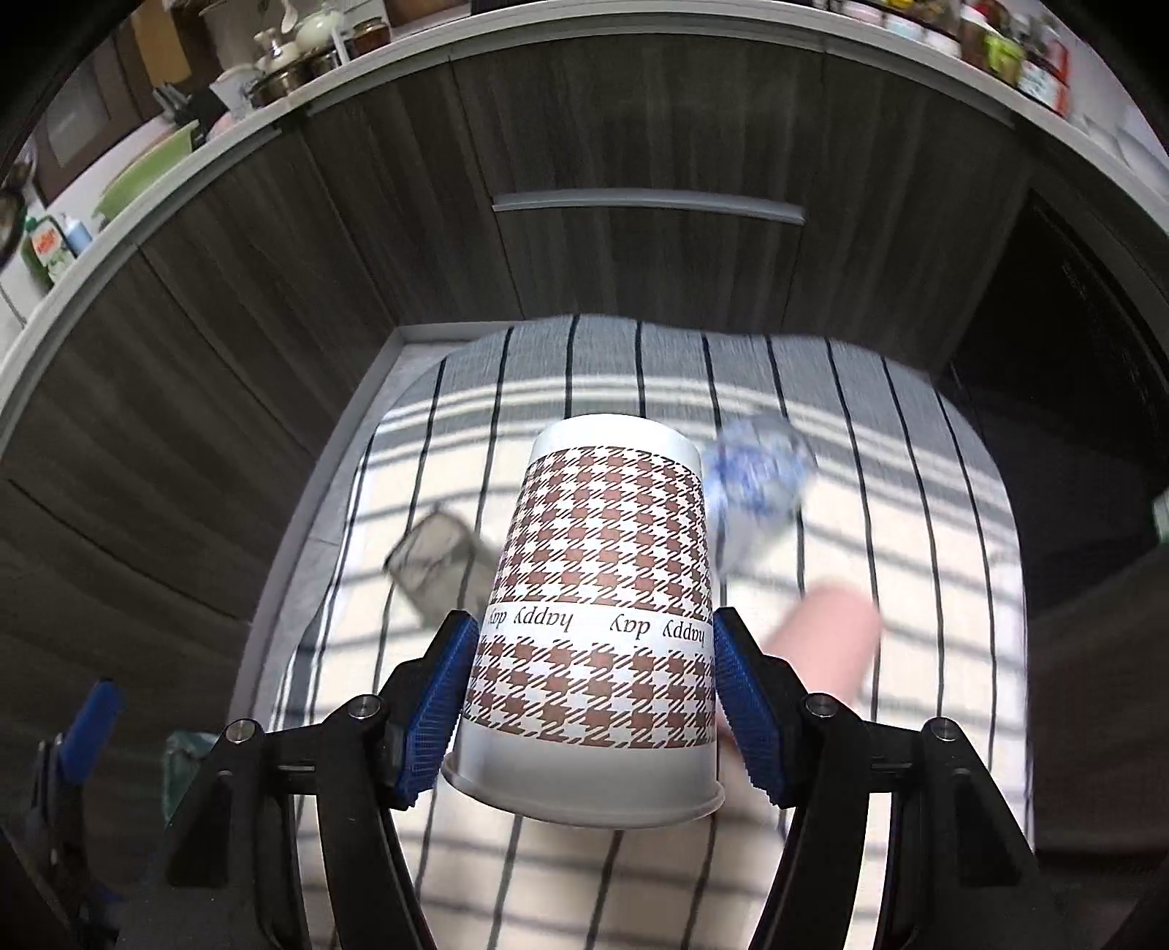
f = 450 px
What are the camera-frame x, y, z coordinates of the paper cup, in inches? The axes are x right, y down, z forward. 0.0, 1.7, 3.2
